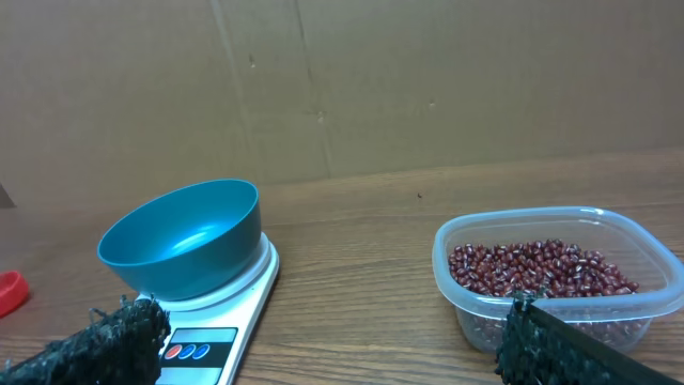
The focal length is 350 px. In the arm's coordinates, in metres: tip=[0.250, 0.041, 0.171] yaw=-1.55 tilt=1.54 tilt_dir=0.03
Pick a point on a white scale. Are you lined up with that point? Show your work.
White scale: at (215, 319)
Going straight down, the gripper lands: below the picture
Gap right in the picture ~ -0.151 m
Gap up in the picture ~ 0.173 m
Picture right, in the arm's axes = (cos(yaw), sin(yaw)) = (cos(-1.55), sin(-1.55)) = (0.021, -1.000)
Picture up, in the arm's axes = (-sin(yaw), cos(yaw)) = (1.000, 0.021)
Move = gap right * picture right + gap up * picture up = -0.151 * (0.021, -1.000) + 0.173 * (1.000, 0.021) = (0.170, 0.155) m
Target = tip + move = (0.250, 0.041) + (0.170, 0.155) = (0.420, 0.196) m
Distance to move = sqrt(0.170**2 + 0.155**2) = 0.230 m
Lined up (within 0.02 m)? 0.230 >= 0.02, so no
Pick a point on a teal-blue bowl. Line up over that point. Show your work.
Teal-blue bowl: at (182, 255)
Going straight down, the gripper lands: below the picture
Gap right in the picture ~ -0.153 m
Gap up in the picture ~ 0.171 m
Picture right, in the arm's axes = (cos(yaw), sin(yaw)) = (cos(-1.55), sin(-1.55)) = (0.021, -1.000)
Picture up, in the arm's axes = (-sin(yaw), cos(yaw)) = (1.000, 0.021)
Move = gap right * picture right + gap up * picture up = -0.153 * (0.021, -1.000) + 0.171 * (1.000, 0.021) = (0.168, 0.157) m
Target = tip + move = (0.250, 0.041) + (0.168, 0.157) = (0.418, 0.198) m
Distance to move = sqrt(0.168**2 + 0.157**2) = 0.230 m
Lined up before the move (within 0.02 m)? 0.230 >= 0.02, so no
